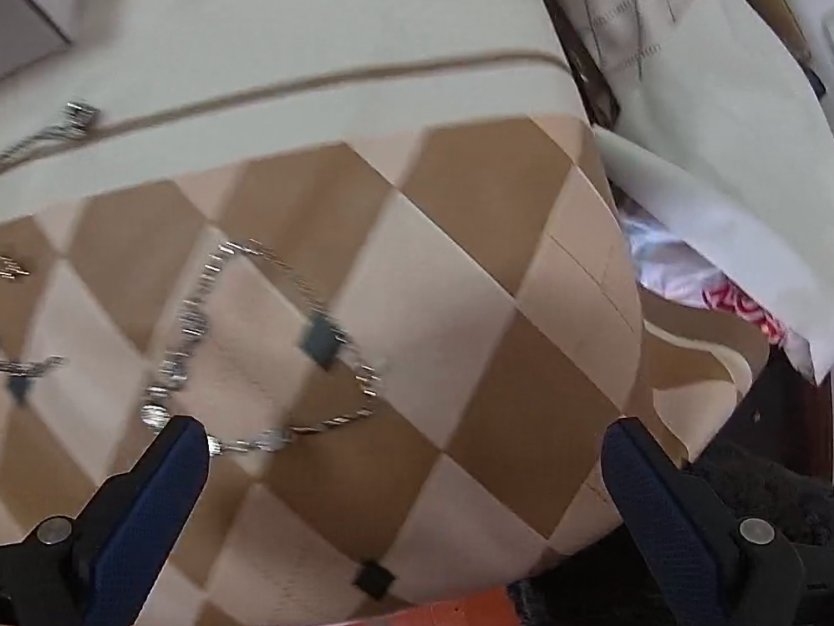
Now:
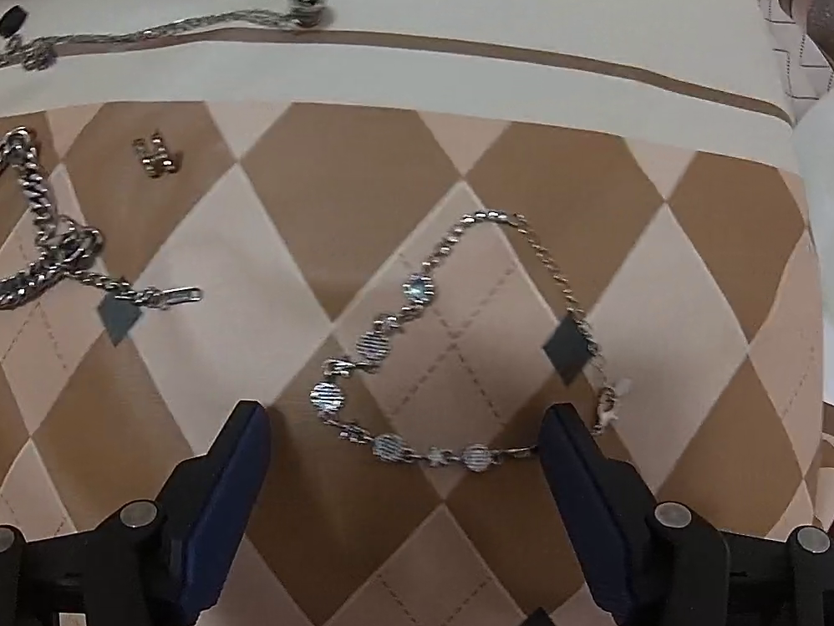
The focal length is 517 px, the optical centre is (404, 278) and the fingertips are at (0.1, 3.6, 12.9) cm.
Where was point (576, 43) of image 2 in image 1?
[302, 66]
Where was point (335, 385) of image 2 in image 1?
[159, 405]
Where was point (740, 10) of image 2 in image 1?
out of view
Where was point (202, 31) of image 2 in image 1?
[21, 155]
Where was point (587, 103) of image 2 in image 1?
[314, 119]
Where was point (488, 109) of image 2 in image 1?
[225, 157]
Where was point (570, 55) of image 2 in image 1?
[296, 80]
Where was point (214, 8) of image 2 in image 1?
[24, 134]
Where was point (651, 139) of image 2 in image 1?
[378, 133]
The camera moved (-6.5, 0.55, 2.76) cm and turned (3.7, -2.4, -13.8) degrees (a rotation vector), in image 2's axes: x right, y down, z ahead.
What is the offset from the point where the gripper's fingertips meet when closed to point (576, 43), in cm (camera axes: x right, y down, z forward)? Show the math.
Same point in image 1: (302, 66)
Lens distortion: too large to triangulate
Estimated depth ~ 13.9 cm
Right of the camera ~ 5.2 cm
Down from the camera ~ -7.2 cm
Offset = (right, down, depth) - fingertips = (5.2, -7.2, 13.9) - (0.1, 3.6, 12.9) = (5.1, -10.8, 1.0) cm
If I closed now, would that point be between the fingertips? no
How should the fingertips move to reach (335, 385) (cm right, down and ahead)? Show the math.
Same point in image 1: (159, 405)
Lens distortion: too large to triangulate
Estimated depth ~ 12.4 cm
Right of the camera = (x - centre x) * depth / focal length = (335 - 404) * 12.4 / 517 = -1.7 cm
Down from the camera = (y - centre y) * depth / focal length = (385 - 278) * 12.4 / 517 = 2.6 cm
Offset = (right, down, depth) - fingertips = (-1.7, 2.6, 12.4) - (0.1, 3.6, 12.9) = (-1.8, -1.0, -0.5) cm
If I closed now, would that point be between the fingertips? maybe
